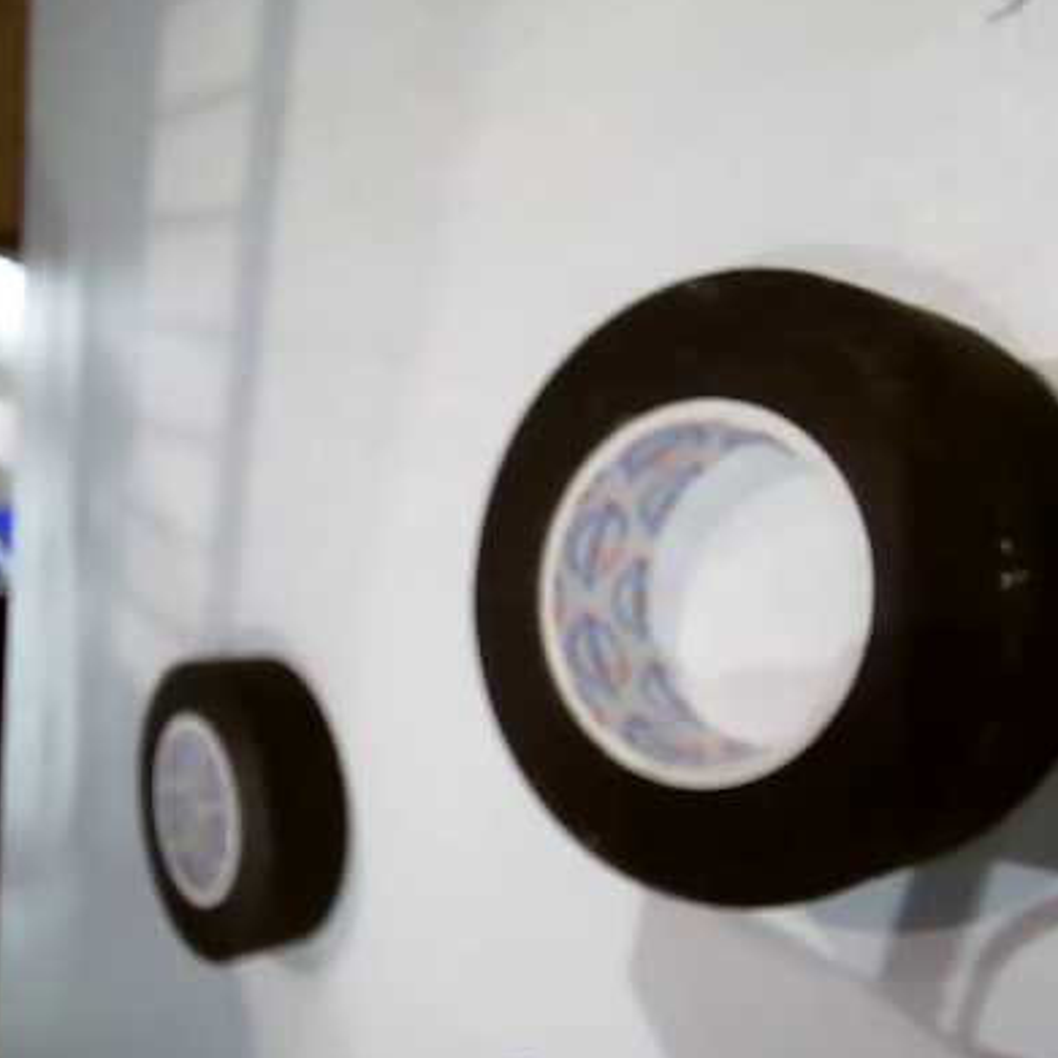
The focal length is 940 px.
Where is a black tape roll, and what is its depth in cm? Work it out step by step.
Position in the image: (237, 755)
Endpoints: (227, 661), (259, 950)
Apparent size = sqrt((259 - 227)^2 + (950 - 661)^2) = 291 px
True size ≈ 5.9 cm
Distance from the camera = focal length * true size / apparent size = 940 * 5.9 / 291 = 19.1 cm
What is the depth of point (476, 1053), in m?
0.16
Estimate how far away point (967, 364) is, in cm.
7.7
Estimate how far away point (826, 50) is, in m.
0.09
